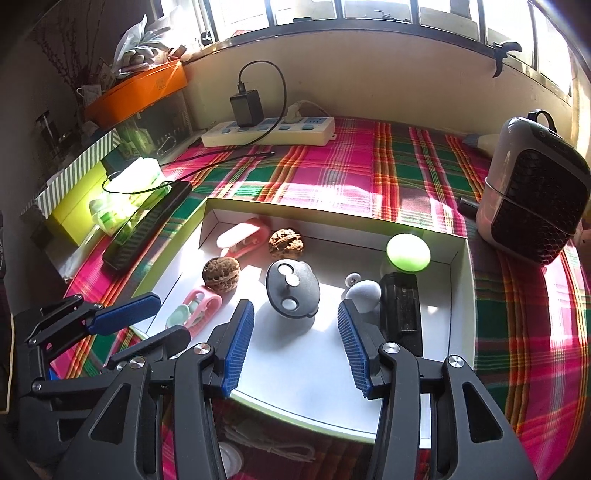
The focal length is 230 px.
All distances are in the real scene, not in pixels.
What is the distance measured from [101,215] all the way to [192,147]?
0.858 ft

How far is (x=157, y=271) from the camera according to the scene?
0.171 m

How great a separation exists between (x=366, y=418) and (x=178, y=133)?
61.4 centimetres

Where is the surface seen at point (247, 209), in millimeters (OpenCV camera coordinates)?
(-43, -36, 207)

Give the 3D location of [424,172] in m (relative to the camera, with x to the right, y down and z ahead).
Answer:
(0.175, -0.100, 0.255)

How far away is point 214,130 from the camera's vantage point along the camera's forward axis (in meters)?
0.401

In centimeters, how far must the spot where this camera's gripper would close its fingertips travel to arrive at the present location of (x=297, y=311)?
1.9

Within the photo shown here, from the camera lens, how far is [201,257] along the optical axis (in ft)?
0.689

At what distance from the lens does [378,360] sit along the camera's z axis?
2.84 inches

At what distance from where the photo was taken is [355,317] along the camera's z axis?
100 millimetres

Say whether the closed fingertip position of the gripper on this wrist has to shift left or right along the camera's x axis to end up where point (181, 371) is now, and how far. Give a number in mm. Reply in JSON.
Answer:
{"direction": "left", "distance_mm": 39}

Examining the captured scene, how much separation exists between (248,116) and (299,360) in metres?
0.384

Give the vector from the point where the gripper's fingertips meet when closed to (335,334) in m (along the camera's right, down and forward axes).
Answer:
(0.028, 0.024, 0.018)

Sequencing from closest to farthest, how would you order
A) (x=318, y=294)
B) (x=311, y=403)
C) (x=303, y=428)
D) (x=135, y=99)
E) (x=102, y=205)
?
(x=303, y=428), (x=311, y=403), (x=318, y=294), (x=102, y=205), (x=135, y=99)

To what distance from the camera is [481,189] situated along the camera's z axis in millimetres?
223

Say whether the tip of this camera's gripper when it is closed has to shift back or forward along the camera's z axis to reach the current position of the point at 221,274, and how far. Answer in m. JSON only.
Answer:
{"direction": "forward", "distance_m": 0.037}

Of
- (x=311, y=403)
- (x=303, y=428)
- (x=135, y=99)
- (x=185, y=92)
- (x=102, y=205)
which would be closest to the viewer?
(x=303, y=428)

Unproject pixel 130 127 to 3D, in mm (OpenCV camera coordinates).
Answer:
(-350, -258, 343)

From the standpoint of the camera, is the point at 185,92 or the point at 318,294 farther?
the point at 185,92

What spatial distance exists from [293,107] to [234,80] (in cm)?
19.6

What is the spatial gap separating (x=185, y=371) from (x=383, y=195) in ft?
0.790

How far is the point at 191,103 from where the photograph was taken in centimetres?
45.6

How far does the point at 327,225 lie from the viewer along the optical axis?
0.186 m

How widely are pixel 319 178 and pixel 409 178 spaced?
0.114 metres

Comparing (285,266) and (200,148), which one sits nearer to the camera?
(285,266)

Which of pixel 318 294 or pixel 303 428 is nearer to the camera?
pixel 303 428

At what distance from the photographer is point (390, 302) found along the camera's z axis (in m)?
0.135
